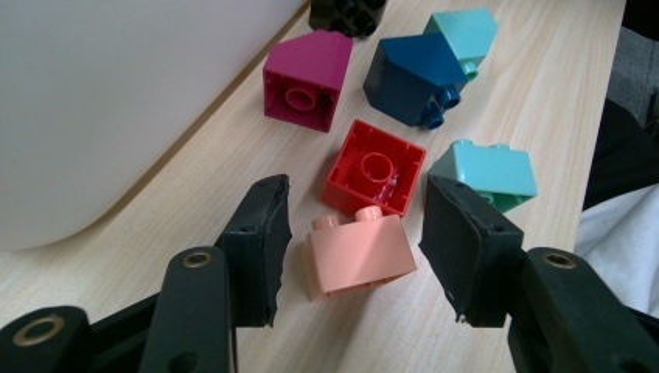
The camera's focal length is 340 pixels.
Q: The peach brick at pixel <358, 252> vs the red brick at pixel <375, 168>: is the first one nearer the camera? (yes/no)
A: Yes.
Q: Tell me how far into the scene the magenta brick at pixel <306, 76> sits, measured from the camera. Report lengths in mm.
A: 131 mm.
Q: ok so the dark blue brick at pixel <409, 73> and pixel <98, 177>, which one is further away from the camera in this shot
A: The dark blue brick at pixel <409, 73>.
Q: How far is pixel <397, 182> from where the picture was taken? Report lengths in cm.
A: 13.9 cm.
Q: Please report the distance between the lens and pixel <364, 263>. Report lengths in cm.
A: 10.5 cm.
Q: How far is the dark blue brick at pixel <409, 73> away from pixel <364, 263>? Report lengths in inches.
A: 3.3 in.
